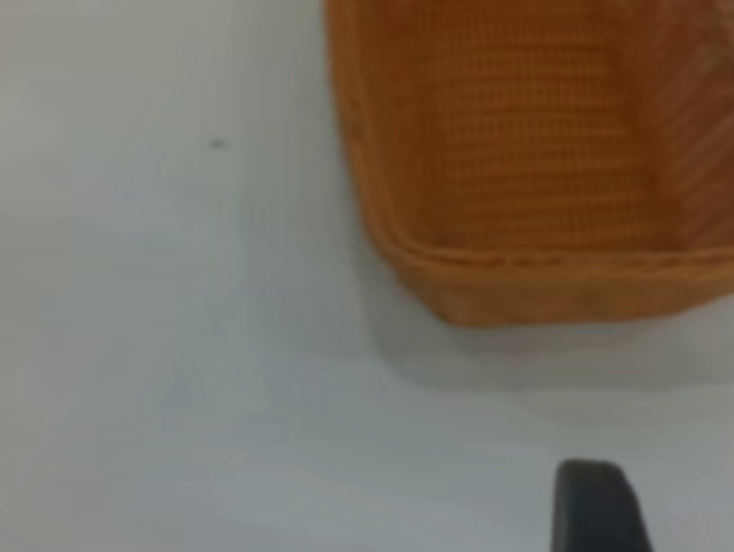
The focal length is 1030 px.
* **real distance the surface at (x=158, y=266) to the basket at (x=567, y=92):** 244 mm
* **real distance the surface at (x=367, y=21) to the surface at (x=435, y=90):** 68 mm
* **real distance the surface at (x=651, y=403) to the surface at (x=401, y=414):** 116 mm
* **real distance the surface at (x=569, y=537) to the surface at (x=657, y=51):** 493 mm
* **the surface at (x=367, y=21) depth estimate:** 523 mm
* **the surface at (x=569, y=537) range from camera:** 105 mm
* **the basket at (x=567, y=92) distance to camera:** 574 mm
* **camera depth of the surface at (x=435, y=90):** 573 mm
